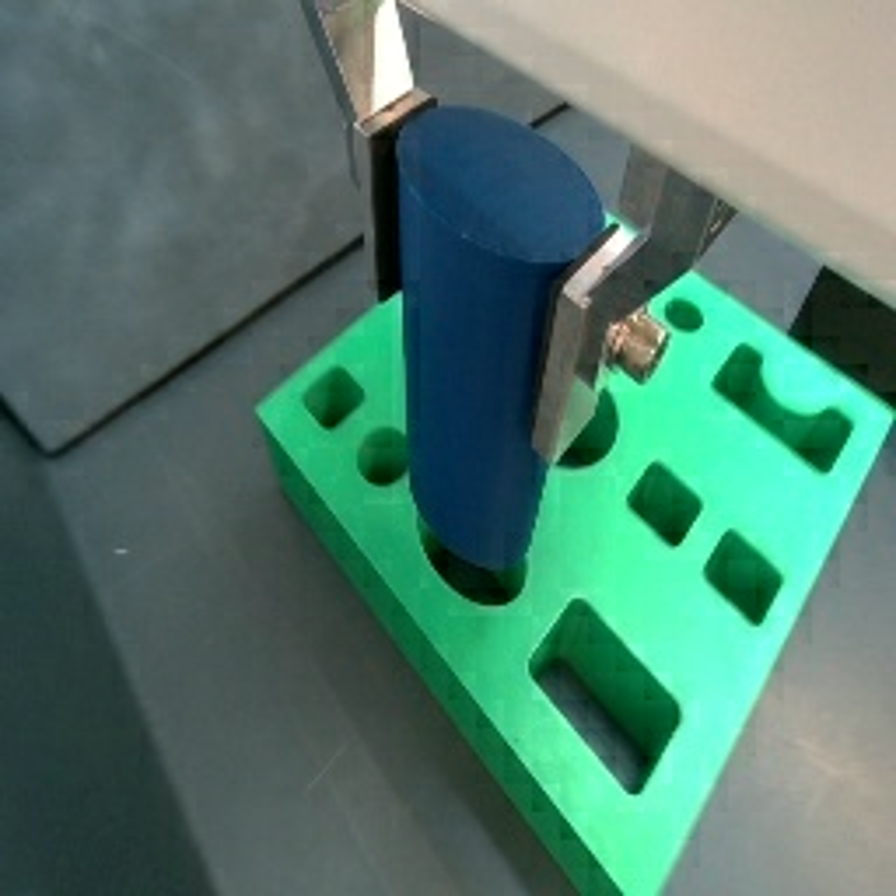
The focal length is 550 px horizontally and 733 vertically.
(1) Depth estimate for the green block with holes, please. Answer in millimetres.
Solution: 238
